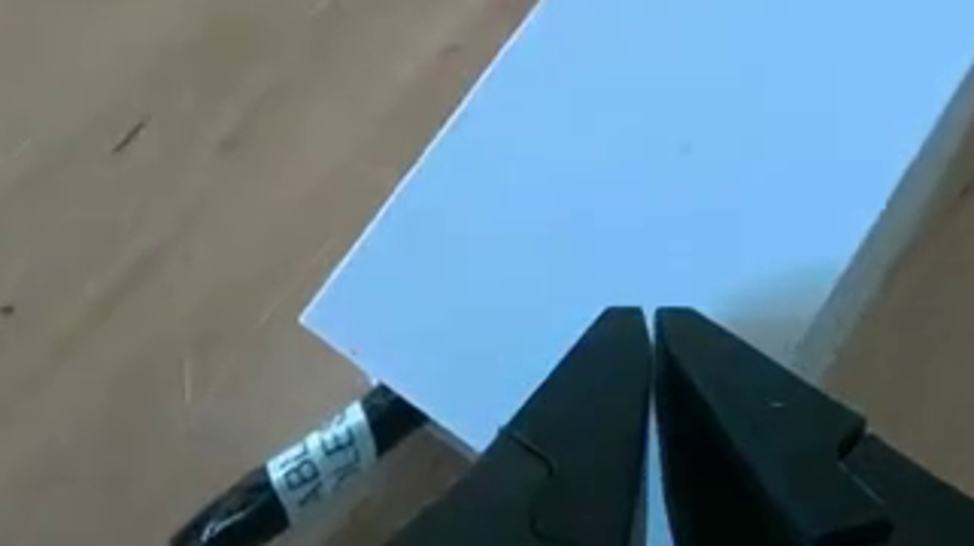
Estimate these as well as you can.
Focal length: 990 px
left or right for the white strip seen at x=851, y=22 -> Right.
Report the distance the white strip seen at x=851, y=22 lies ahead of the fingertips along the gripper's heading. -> 3.6 centimetres.
